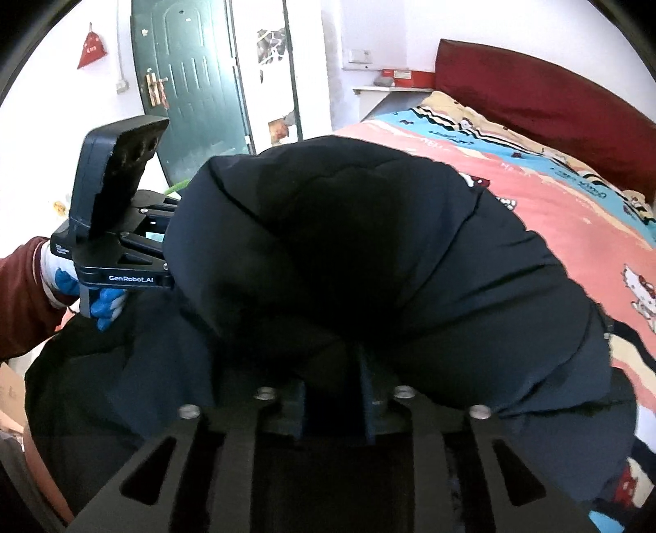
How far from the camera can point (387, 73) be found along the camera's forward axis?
1.092 meters

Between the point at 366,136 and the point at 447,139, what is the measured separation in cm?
31.1

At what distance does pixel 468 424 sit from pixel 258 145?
90.45 inches

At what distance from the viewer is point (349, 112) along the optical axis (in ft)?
3.867

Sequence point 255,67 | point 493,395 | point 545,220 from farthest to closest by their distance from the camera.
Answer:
point 255,67 → point 545,220 → point 493,395

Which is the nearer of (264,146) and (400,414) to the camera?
(400,414)

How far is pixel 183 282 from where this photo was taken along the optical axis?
0.364 feet

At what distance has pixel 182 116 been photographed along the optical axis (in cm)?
124.5

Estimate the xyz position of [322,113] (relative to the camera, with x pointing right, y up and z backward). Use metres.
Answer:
(-0.054, 0.872, -1.141)

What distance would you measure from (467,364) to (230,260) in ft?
0.402

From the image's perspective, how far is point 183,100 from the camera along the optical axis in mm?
1178

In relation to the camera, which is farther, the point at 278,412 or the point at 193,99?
the point at 193,99

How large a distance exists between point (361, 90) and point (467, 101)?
60.0cm

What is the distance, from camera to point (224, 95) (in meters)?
1.401

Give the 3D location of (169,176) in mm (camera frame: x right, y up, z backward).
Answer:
(-1174, 728, -1442)

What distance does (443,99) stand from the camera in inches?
41.02

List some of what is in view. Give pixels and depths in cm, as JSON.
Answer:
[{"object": "green door", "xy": [189, 86], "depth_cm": 114.6}]

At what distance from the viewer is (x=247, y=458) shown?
1.94 inches
